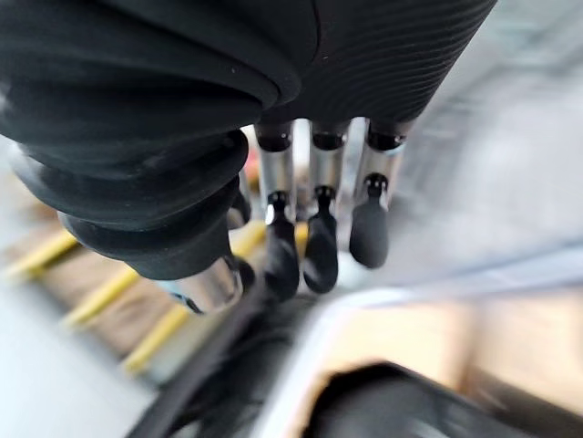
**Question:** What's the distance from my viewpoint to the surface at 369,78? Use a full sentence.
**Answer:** The z-distance from the camera to the surface at 369,78 is 7.4 cm.

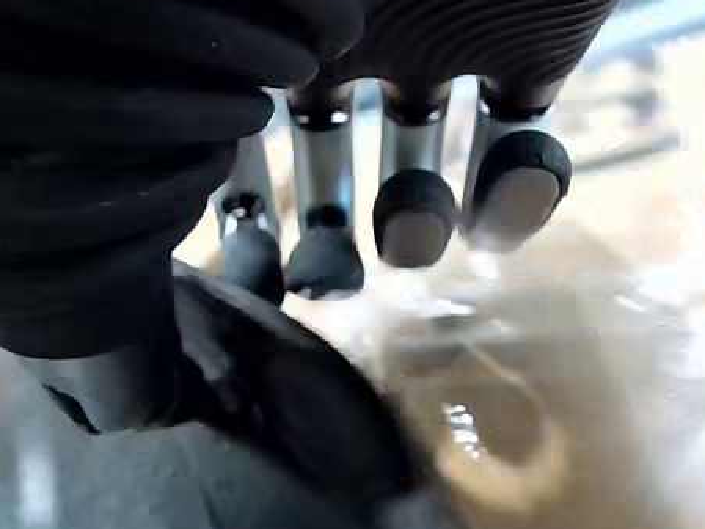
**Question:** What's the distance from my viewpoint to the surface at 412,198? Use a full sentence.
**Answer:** The z-distance from the camera to the surface at 412,198 is 11.5 cm.

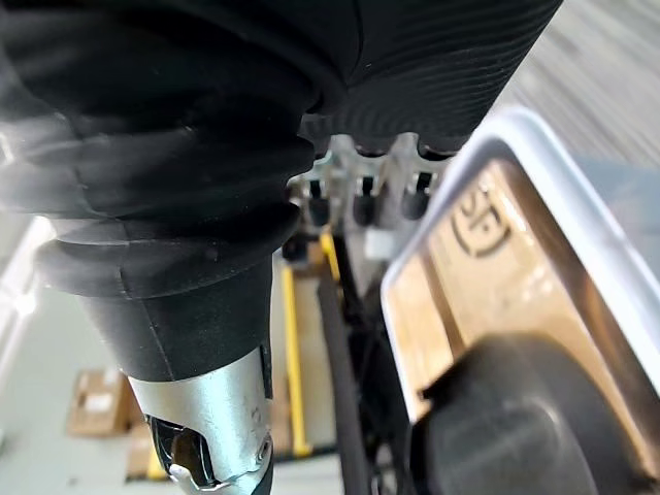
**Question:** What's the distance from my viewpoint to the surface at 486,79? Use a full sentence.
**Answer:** The z-distance from the camera to the surface at 486,79 is 7.6 cm.

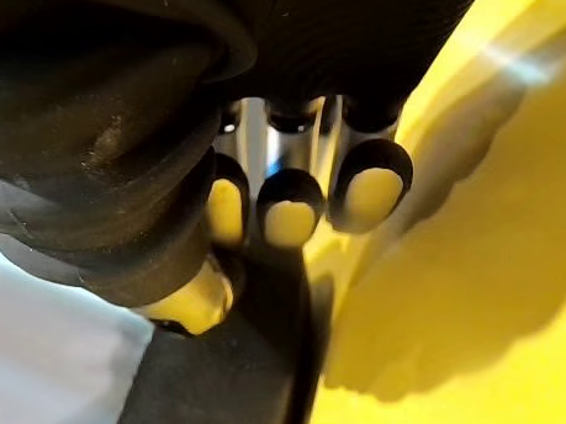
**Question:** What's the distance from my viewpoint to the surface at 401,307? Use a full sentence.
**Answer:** The z-distance from the camera to the surface at 401,307 is 12.7 cm.

